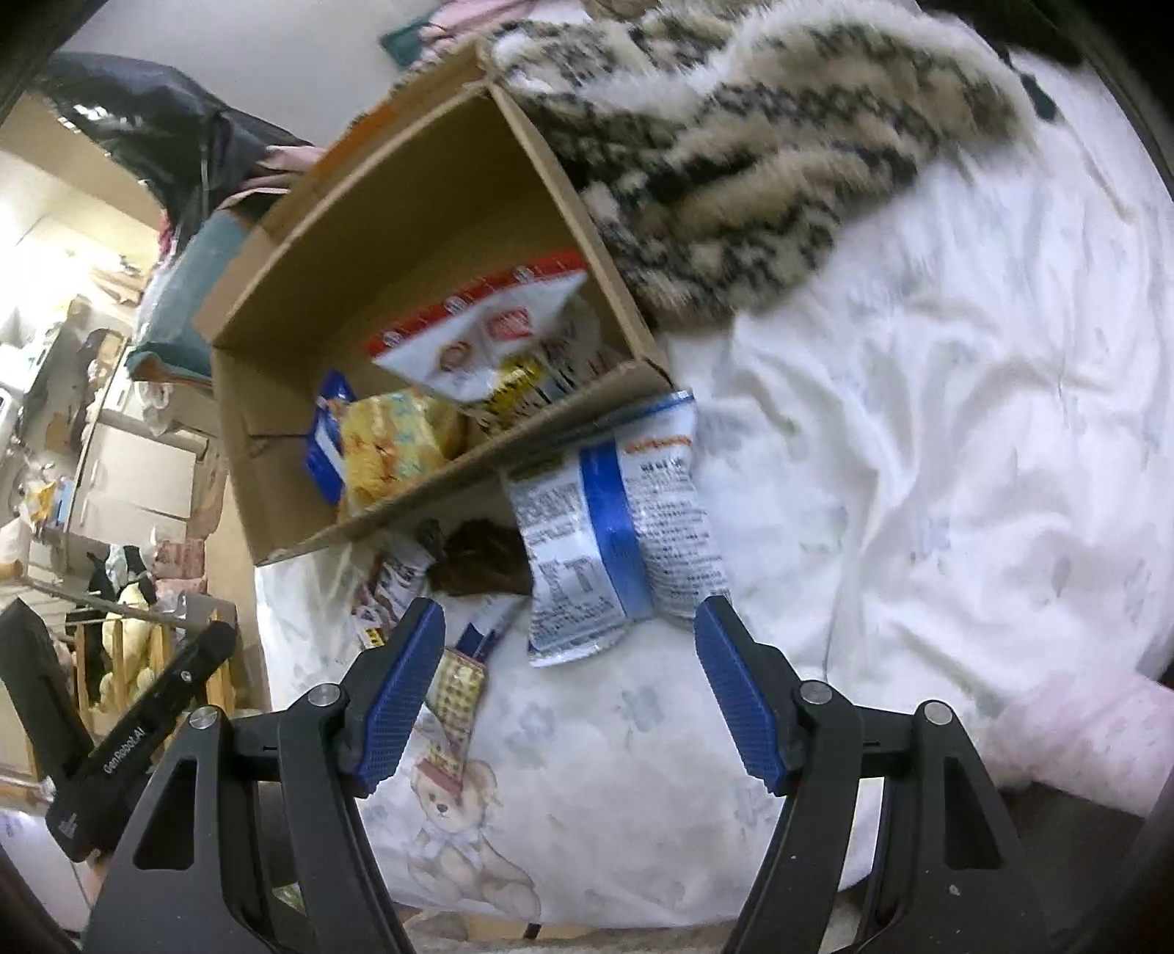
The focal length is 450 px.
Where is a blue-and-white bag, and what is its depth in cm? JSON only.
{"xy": [624, 529], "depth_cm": 18.2}
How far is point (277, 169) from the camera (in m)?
0.61
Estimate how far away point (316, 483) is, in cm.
29.8
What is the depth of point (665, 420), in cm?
20.6
